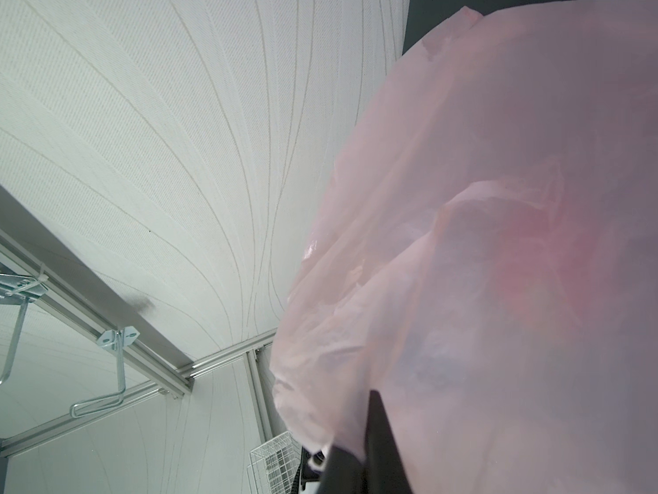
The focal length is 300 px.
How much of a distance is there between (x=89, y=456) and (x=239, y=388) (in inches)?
13.82

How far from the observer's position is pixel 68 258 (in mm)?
491

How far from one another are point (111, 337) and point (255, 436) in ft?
1.40

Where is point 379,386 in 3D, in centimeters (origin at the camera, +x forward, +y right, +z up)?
(15.2, 2.7, -6.7)

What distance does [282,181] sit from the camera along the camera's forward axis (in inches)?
21.68

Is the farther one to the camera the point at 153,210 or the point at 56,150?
the point at 153,210

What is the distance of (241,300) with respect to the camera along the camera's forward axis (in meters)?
0.77

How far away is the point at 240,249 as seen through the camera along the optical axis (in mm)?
635

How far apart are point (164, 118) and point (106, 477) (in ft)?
2.68

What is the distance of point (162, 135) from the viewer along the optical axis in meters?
0.41

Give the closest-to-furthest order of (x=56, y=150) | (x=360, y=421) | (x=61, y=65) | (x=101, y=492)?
(x=360, y=421), (x=61, y=65), (x=56, y=150), (x=101, y=492)

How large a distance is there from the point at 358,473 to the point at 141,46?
425 millimetres

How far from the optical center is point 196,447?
79.7cm

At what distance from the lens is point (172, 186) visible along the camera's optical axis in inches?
18.62

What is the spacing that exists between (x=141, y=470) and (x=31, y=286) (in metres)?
0.56

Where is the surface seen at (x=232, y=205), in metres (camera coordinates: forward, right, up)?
(0.545, -0.167, 0.069)

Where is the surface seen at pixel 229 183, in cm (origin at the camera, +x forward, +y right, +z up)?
(50.8, -16.1, 9.9)

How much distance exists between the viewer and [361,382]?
9.6 cm

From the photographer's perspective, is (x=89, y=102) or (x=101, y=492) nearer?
(x=89, y=102)

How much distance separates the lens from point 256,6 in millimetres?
348

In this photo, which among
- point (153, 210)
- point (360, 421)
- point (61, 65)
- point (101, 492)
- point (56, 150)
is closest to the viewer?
point (360, 421)

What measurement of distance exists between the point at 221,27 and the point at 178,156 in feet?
0.57

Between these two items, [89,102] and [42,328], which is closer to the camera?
[89,102]
